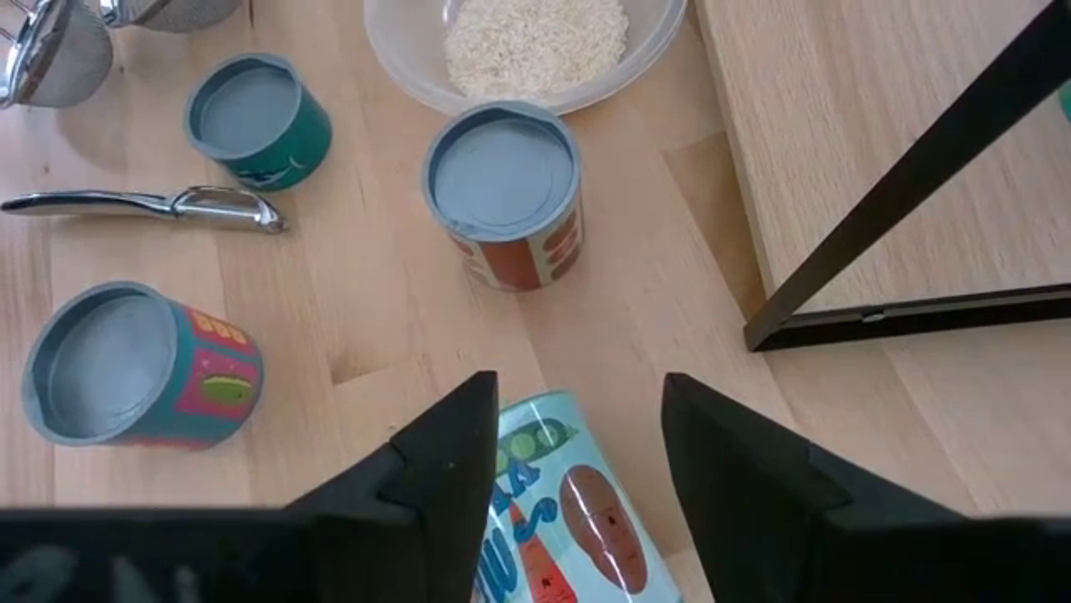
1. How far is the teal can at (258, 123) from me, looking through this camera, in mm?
275
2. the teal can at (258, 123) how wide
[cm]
7.1
